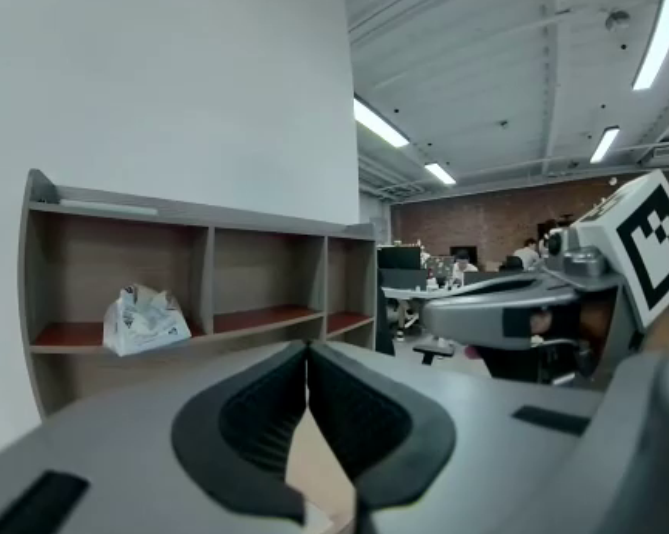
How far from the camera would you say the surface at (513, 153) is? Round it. 130 inches
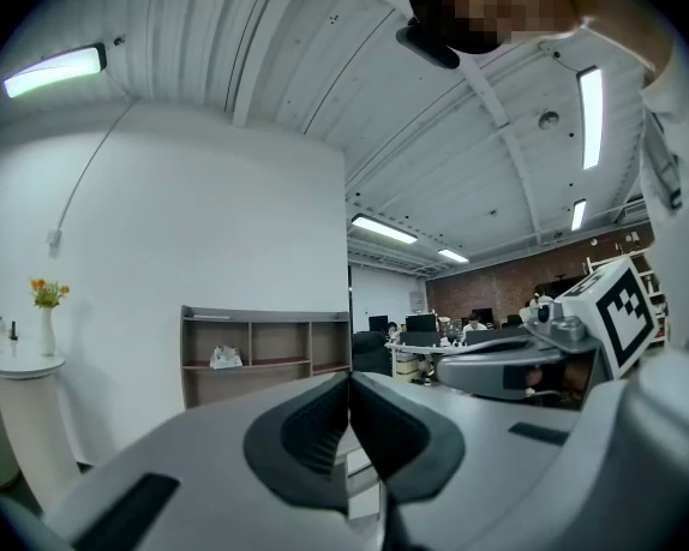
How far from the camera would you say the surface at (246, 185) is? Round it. 42 inches
